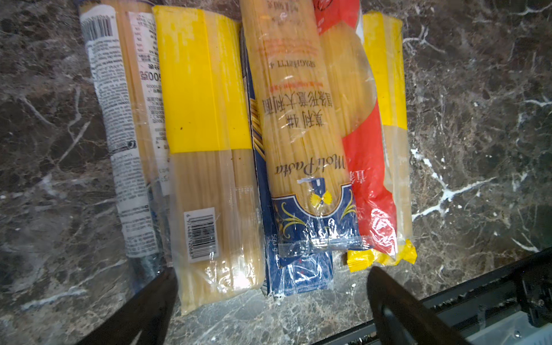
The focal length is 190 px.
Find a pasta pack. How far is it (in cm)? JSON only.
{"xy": [309, 178], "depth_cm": 16.6}
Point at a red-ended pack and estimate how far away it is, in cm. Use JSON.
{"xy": [338, 13], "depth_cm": 19.6}
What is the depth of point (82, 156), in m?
0.187
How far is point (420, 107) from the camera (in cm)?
28.1
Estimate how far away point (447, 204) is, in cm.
27.2
